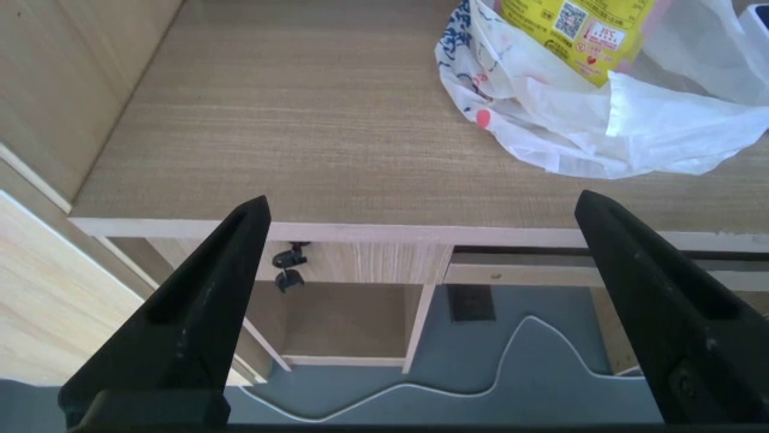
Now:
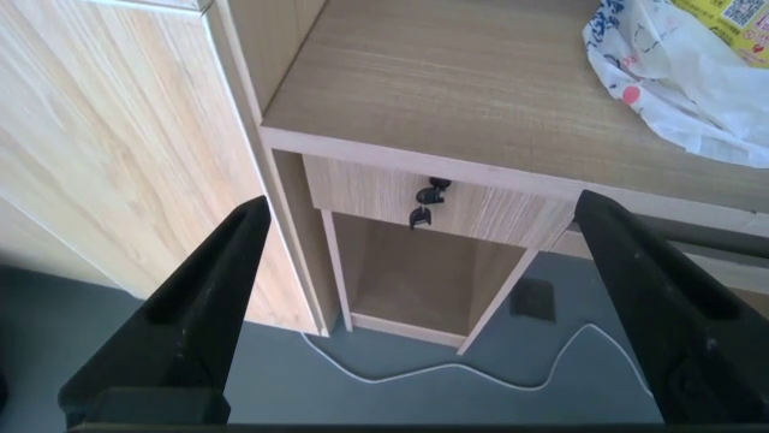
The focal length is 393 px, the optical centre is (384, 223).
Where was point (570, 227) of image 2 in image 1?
[453, 260]
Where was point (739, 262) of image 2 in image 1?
hidden
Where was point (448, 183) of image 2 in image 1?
[306, 243]
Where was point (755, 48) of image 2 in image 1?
[589, 60]
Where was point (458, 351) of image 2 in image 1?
[403, 370]
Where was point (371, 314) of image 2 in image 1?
[304, 353]
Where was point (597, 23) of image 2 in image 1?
[448, 40]
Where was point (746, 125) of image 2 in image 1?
[592, 143]
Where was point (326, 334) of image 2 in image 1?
[263, 381]
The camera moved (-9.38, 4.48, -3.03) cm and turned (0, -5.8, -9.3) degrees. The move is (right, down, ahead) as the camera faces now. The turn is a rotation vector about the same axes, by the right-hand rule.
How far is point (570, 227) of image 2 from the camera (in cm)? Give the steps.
In image 1: (453, 260)
Lens distortion: small
Without the rotation = (453, 260) rotated by (0, 5.8, 9.3) degrees = (488, 275)
Shift in x = 488 - 570 = -82 px
Pixels from centre = 488 - 384 = 104 px
Depth = (focal length * move right - pixels from centre * move ahead) / shift = (393 * (-9.38) - 104 * (-3.03)) / (-82) = (-3686.34 - (-315.12)) / (-82) = -3371.22 / (-82) = 41.1 cm
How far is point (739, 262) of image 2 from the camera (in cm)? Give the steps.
In image 1: hidden, so can't triangulate
Depth by eye ~ 38.9 cm
